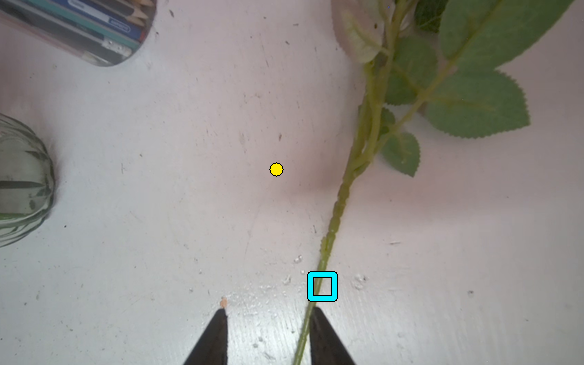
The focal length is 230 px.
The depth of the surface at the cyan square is 0.150 m.
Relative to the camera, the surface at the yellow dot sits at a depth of 0.151 m.
